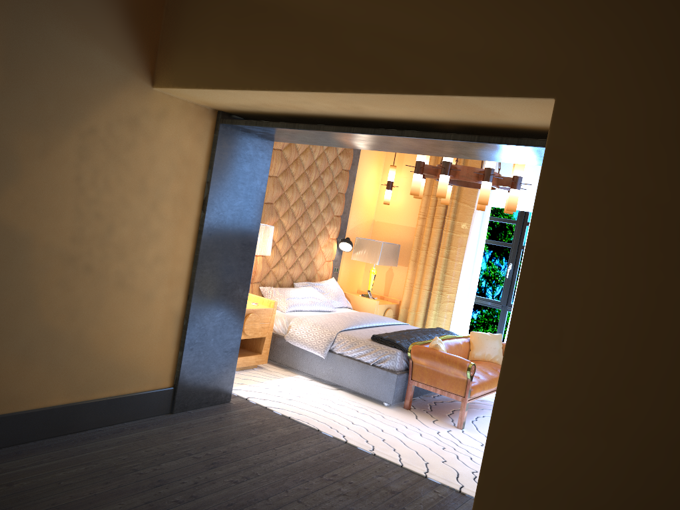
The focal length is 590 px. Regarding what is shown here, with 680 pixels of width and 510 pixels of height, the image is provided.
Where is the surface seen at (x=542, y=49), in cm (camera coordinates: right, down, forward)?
(80, -81, 235)

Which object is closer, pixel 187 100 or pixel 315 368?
pixel 187 100

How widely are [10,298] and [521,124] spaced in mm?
2831

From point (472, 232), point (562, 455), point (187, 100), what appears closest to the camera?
point (562, 455)

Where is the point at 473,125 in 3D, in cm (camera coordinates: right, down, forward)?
(70, -68, 310)

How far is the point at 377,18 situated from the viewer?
280cm

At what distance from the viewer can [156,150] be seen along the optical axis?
3.81m

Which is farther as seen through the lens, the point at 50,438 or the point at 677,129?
the point at 50,438

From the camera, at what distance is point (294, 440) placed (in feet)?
13.7

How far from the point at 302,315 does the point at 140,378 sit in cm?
249

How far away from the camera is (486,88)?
2471mm

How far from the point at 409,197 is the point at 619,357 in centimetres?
606

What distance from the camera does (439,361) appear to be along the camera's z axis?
5150mm

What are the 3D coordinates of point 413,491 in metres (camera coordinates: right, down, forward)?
(0.46, 1.49, 3.69)

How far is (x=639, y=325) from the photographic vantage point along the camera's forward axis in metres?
2.10

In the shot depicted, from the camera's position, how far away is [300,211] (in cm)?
685

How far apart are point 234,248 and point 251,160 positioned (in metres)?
0.68

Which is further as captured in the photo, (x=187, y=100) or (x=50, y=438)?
(x=187, y=100)

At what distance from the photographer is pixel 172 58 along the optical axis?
3.62 metres

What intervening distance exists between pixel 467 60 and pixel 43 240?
2447 mm

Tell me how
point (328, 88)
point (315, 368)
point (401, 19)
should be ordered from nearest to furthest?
point (401, 19) < point (328, 88) < point (315, 368)

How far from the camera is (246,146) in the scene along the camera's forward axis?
4.39 m

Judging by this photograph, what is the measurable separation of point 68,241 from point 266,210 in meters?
3.09
